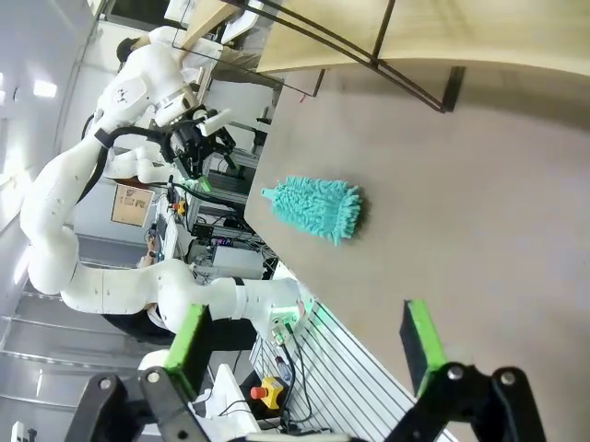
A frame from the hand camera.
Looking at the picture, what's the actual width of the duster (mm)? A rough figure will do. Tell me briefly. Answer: 116 millimetres
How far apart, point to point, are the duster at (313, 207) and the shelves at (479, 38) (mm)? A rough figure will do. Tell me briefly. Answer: Somewhere around 433 millimetres.
